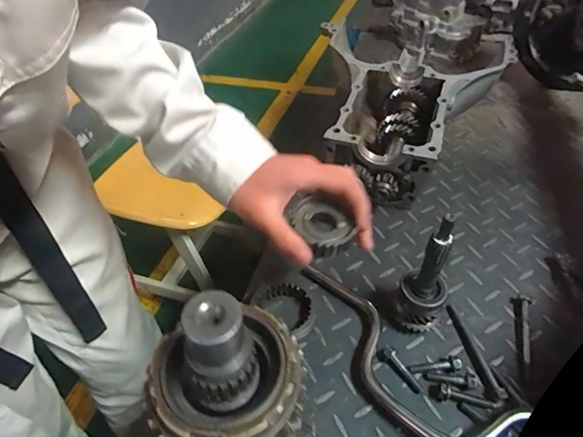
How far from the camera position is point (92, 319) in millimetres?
530

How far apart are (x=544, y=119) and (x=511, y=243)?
1.093 ft

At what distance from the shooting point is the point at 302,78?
2321 mm

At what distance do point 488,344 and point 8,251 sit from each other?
519 millimetres

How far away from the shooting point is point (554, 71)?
725 mm

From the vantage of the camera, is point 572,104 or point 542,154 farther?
point 572,104

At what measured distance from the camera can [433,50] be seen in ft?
2.766

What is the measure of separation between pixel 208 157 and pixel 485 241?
1.158 ft

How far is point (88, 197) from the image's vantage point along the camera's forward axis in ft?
1.696

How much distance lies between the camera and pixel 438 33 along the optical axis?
0.831 metres

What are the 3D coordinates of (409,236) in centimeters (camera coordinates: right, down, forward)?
(14.9, 2.2, 50.4)

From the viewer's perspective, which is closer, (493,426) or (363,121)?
(493,426)

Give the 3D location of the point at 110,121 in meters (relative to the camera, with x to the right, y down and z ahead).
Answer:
(-0.160, -0.086, 0.353)

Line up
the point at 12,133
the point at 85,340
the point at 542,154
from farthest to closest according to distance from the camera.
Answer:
the point at 542,154
the point at 85,340
the point at 12,133

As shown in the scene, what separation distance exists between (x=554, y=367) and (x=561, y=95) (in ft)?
1.889

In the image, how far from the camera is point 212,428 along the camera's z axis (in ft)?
0.396

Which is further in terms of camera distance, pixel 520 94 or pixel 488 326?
pixel 520 94

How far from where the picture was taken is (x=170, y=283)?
1116 millimetres

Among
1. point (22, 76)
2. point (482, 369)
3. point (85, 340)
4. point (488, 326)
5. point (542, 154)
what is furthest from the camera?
point (542, 154)

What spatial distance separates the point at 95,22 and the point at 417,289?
0.365 meters

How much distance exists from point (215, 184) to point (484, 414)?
31.3 cm

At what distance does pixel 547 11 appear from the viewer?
0.672 metres

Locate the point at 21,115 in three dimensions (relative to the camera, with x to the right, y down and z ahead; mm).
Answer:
(-162, -62, 240)
